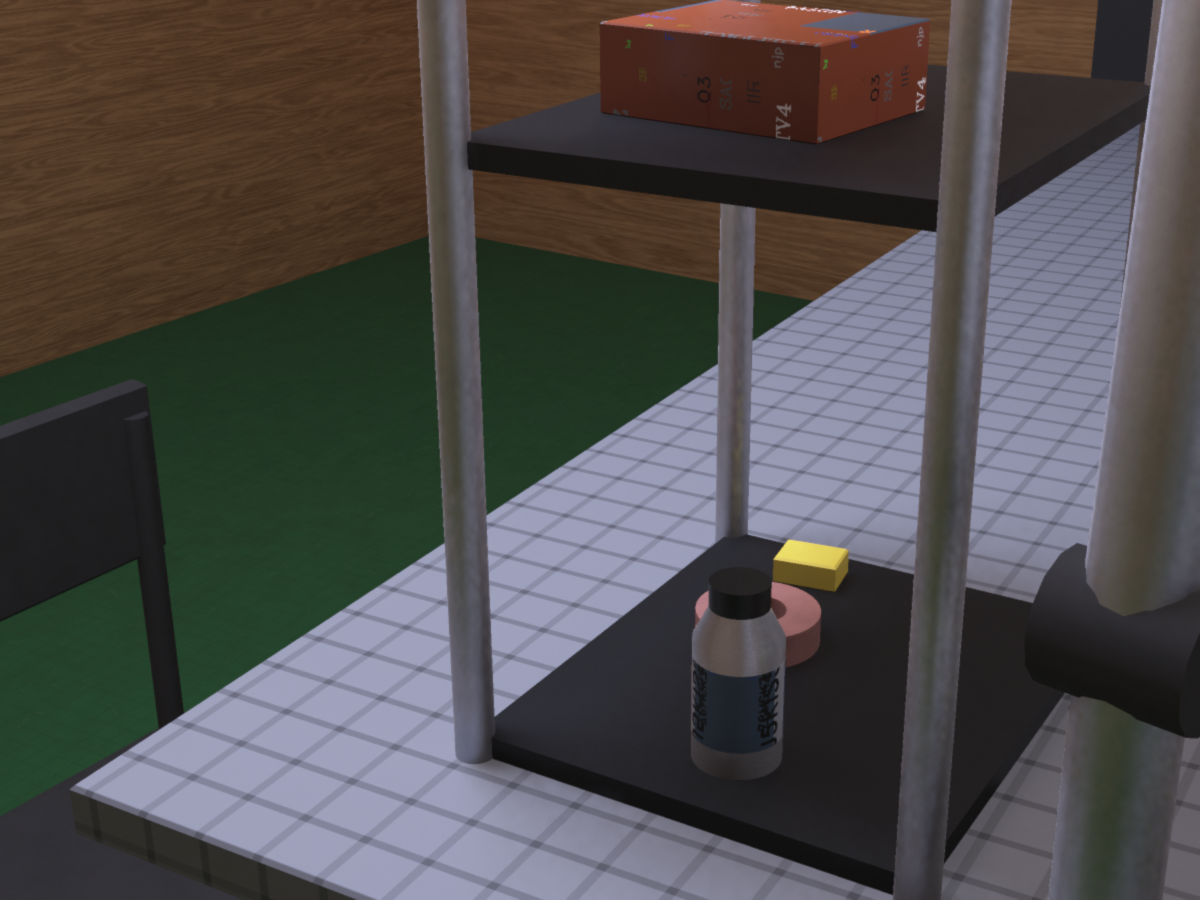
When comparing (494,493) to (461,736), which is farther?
(494,493)

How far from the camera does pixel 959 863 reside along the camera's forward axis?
778 millimetres

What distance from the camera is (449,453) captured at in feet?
2.613

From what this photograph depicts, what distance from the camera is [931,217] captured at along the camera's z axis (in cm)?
64.1

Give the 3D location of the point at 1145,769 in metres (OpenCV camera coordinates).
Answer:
(0.192, 0.112, 0.595)

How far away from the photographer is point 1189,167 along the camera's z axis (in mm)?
526

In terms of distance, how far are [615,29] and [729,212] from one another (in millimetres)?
236

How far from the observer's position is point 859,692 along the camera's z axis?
2.943 feet

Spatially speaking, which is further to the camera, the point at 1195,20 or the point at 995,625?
the point at 995,625

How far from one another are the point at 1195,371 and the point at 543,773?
0.419 metres

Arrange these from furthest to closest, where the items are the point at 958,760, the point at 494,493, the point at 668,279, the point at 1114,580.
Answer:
the point at 668,279, the point at 494,493, the point at 958,760, the point at 1114,580

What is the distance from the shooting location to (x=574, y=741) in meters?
0.856

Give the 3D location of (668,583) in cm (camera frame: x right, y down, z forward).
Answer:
(4.1, 8.0, 101.8)

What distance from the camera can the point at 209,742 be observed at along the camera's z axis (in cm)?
88.2

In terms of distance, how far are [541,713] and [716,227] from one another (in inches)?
160.42

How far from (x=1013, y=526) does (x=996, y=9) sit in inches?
22.67

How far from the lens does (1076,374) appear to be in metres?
1.387
